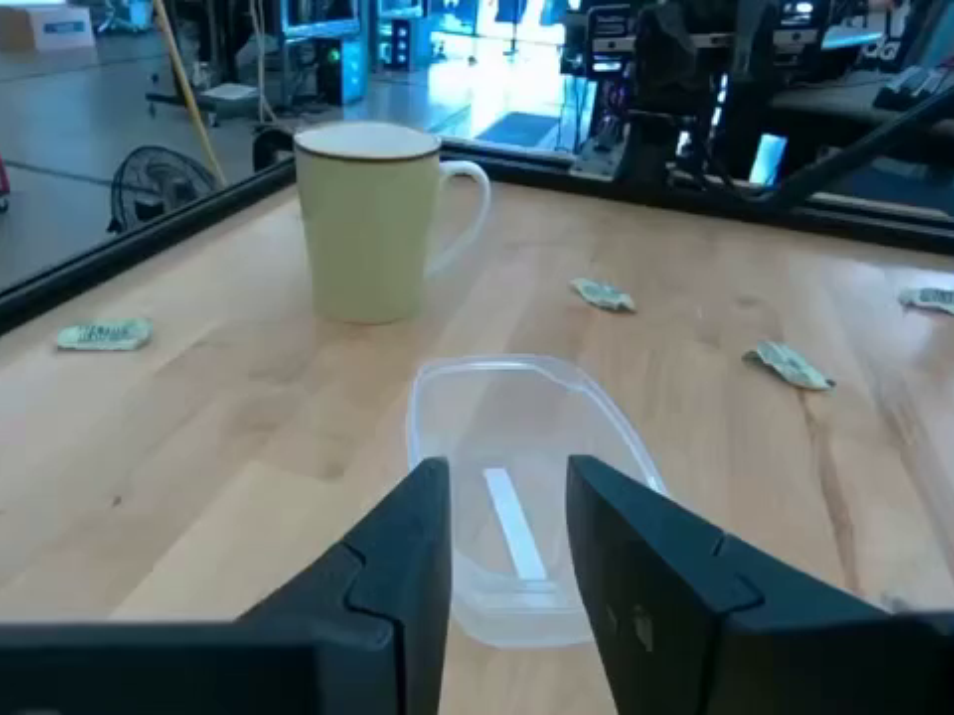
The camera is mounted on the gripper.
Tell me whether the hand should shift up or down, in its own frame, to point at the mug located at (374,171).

up

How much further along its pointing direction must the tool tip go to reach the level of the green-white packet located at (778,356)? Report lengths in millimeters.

323

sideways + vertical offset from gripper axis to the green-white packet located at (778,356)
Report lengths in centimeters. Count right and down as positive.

(22.0, 9.1)

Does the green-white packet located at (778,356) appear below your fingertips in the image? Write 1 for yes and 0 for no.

0

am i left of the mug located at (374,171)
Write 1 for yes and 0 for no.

0

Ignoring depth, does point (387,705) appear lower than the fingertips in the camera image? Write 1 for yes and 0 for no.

1

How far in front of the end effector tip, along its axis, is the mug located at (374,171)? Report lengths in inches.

11.9

